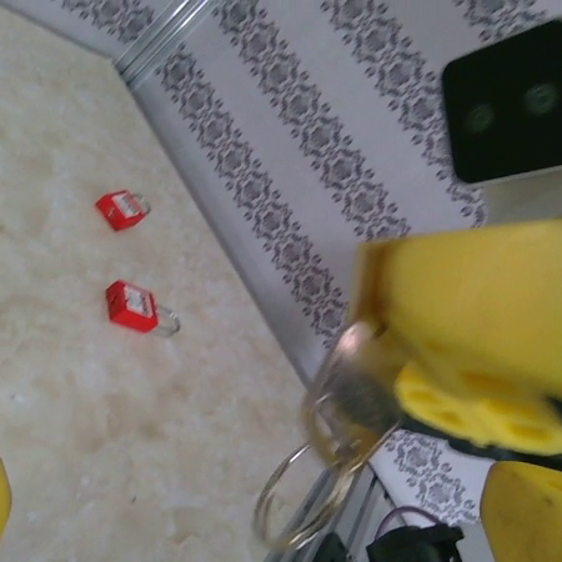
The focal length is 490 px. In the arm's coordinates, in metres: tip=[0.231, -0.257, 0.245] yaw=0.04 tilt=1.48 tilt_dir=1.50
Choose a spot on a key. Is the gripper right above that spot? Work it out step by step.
Key: pixel (365, 375)
Going straight down, the gripper lands: left of the image
Error right in the image ≈ 0.010 m
Error up in the image ≈ 0.021 m
Image right, in the arm's axes = (cos(yaw), sin(yaw)) = (cos(0.04), sin(0.04)) = (0.999, 0.040)
Image up, in the arm's axes = (-sin(yaw), cos(yaw)) = (-0.040, 0.999)
Move = error right · image right + error up · image up = 0.010 · (0.999, 0.040) + 0.021 · (-0.040, 0.999) = (0.009, 0.021) m
Target = tip + move = (0.231, -0.257) + (0.009, 0.021) = (0.240, -0.236) m
Length of the move = √(0.009² + 0.021²) = 0.023 m
Lined up (within 0.02 m)? 0.023 ≥ 0.02, so no
